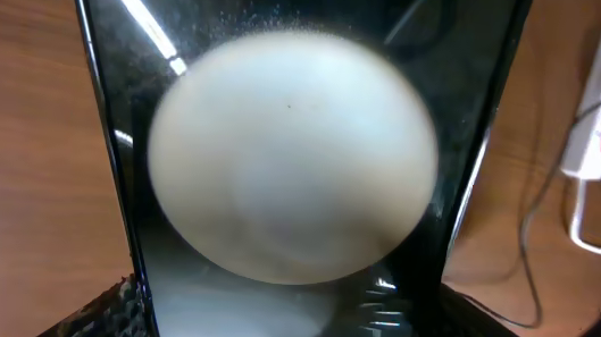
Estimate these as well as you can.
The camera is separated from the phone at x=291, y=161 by 8.3 centimetres.
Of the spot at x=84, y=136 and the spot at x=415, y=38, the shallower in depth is the spot at x=415, y=38.
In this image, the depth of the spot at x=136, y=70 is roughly 7.4 centimetres.
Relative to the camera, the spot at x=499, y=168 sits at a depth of 46.8 centimetres.
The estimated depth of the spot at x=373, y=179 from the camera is 8.5 centimetres.
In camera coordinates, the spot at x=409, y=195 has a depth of 8.7 centimetres.
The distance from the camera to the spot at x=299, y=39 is 7.3 centimetres.
